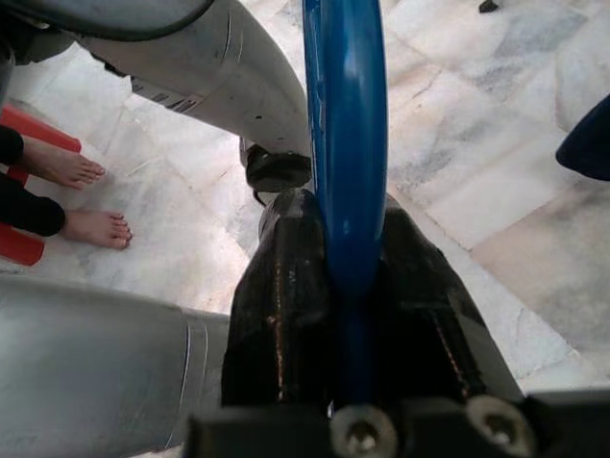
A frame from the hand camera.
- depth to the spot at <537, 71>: 81.2 cm.
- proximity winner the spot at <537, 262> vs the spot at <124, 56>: The spot at <124, 56>.
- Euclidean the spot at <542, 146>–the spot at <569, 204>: 12.5 cm.
